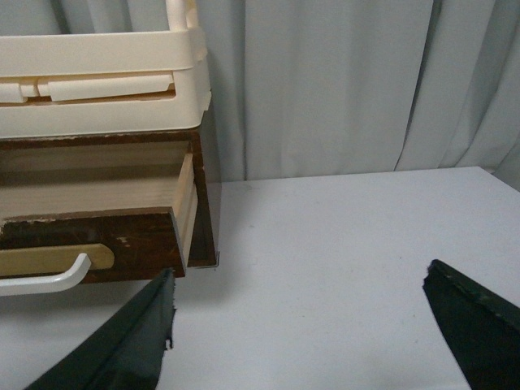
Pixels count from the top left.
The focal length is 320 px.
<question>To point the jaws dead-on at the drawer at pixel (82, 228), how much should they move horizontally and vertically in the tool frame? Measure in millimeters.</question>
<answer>Left by 159 mm / down by 88 mm.</answer>
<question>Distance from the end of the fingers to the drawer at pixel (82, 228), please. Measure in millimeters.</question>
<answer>233 mm.</answer>
